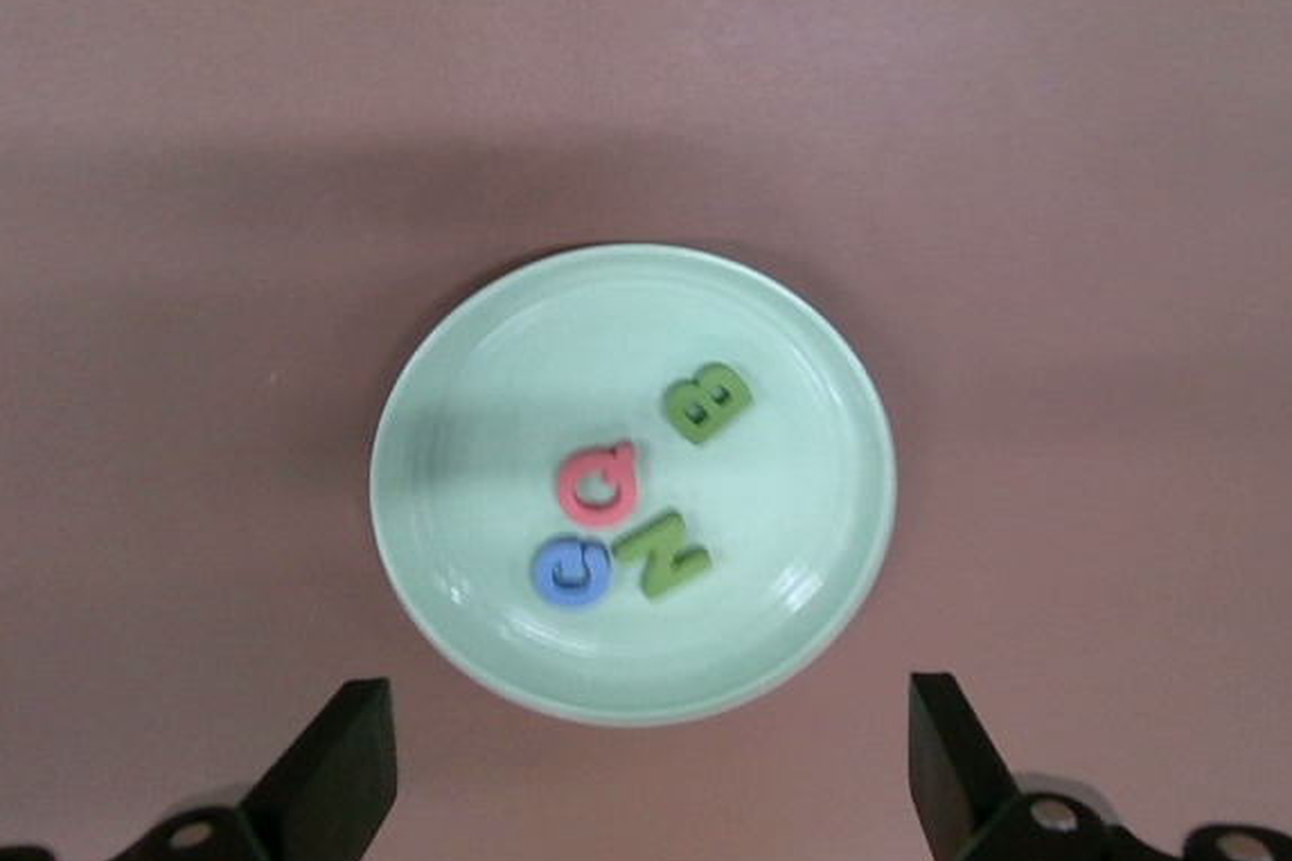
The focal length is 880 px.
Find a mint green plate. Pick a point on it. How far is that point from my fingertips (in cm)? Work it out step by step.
Where the fingertips would meet: at (651, 690), depth: about 16.4 cm
Mint green plate: at (555, 364), depth: about 33.3 cm
Ahead = object depth - fingertip depth = 33.3 - 16.4 = 16.9 cm
Right of the fingertips: about -4.8 cm
Down from the fingertips: about -6.3 cm
Total distance = sqrt(ahead^2 + right^2 + down^2) = sqrt(16.9^2 + (-4.8)^2 + (-6.3)^2) = 18.7 cm
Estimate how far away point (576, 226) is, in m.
0.322
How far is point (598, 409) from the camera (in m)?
0.340
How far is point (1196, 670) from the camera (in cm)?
40.2
